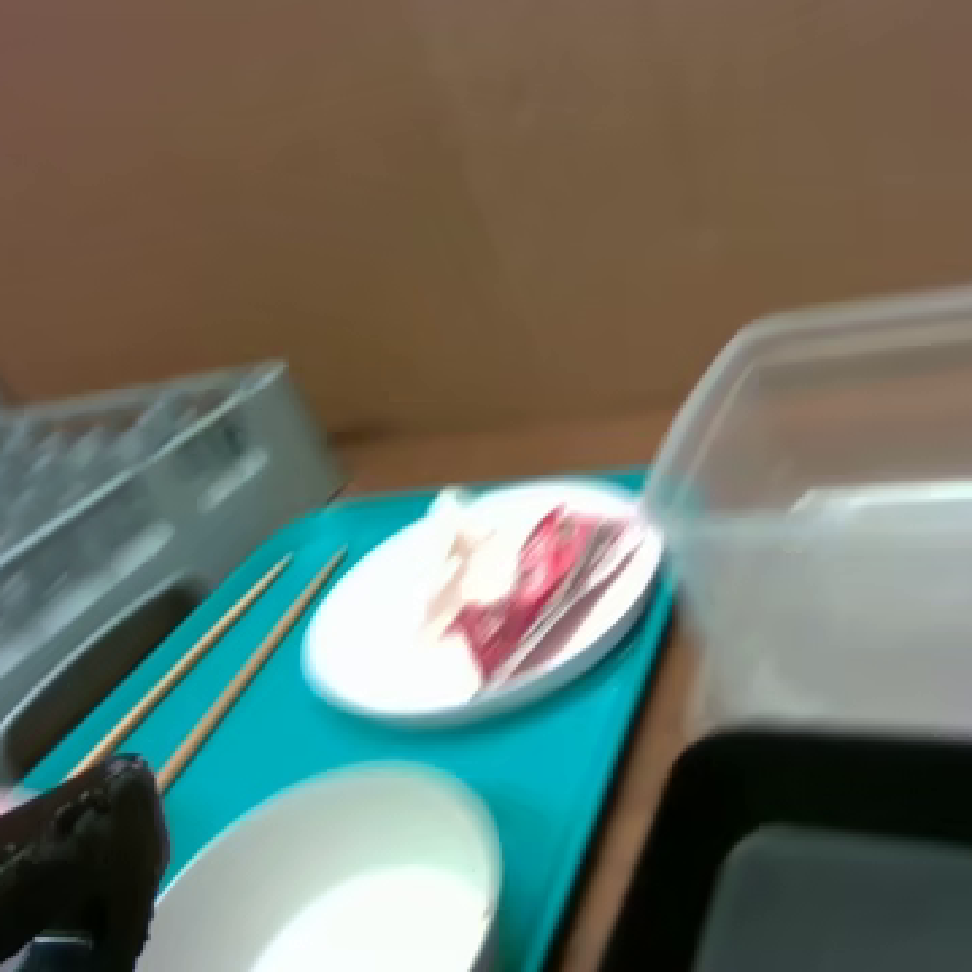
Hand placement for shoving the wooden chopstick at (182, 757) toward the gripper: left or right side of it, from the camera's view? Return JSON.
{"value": "left"}
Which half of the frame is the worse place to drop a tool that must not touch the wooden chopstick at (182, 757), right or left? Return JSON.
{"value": "left"}
